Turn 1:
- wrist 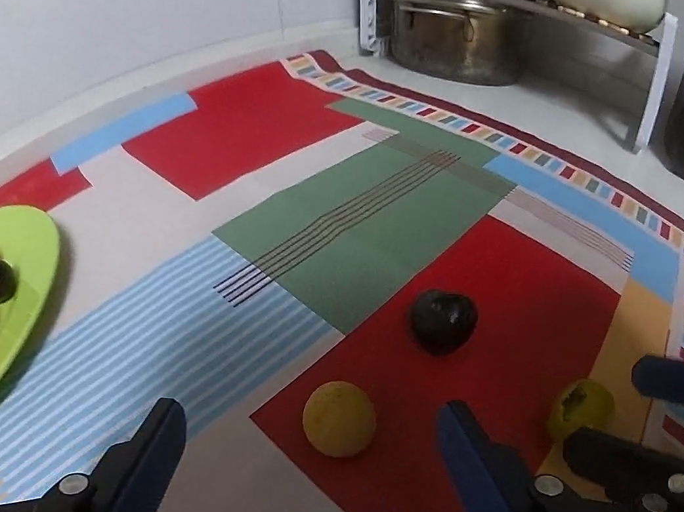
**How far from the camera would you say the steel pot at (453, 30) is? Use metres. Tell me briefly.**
Roughly 0.375 metres from the viewpoint.

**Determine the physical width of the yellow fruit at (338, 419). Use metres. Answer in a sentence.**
It's about 0.025 metres across.

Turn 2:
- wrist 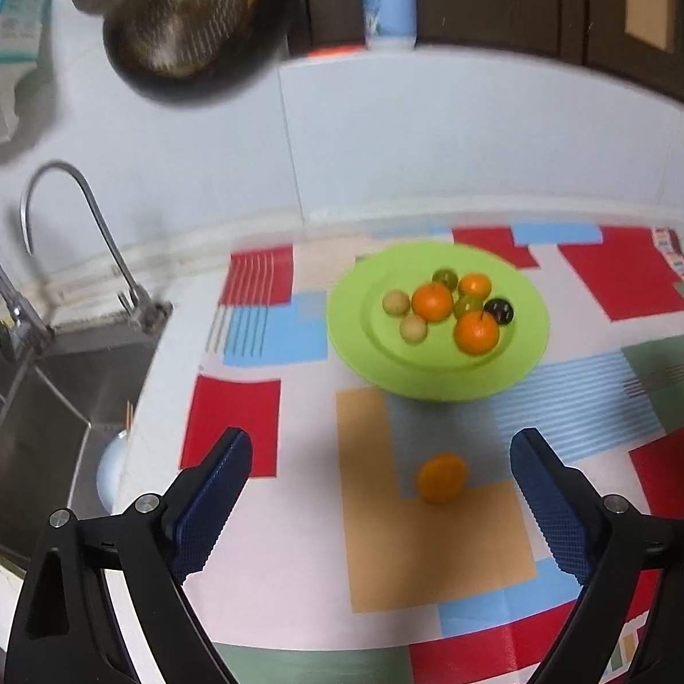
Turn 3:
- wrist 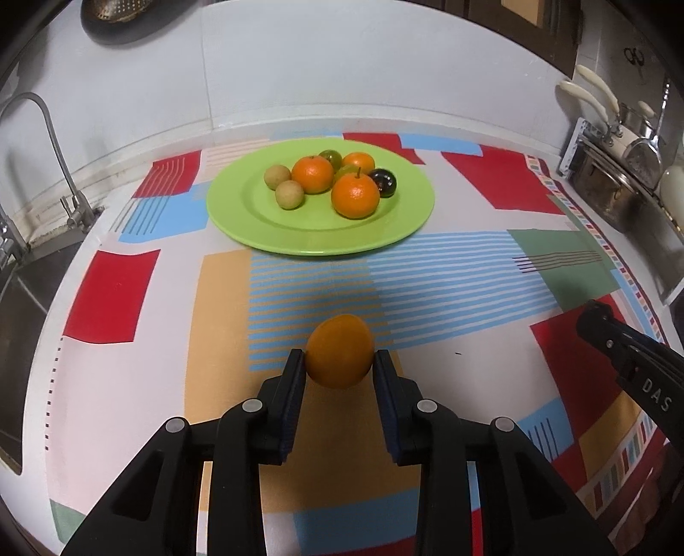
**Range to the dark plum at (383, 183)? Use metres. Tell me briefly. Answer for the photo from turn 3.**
Looks like 0.225 metres.

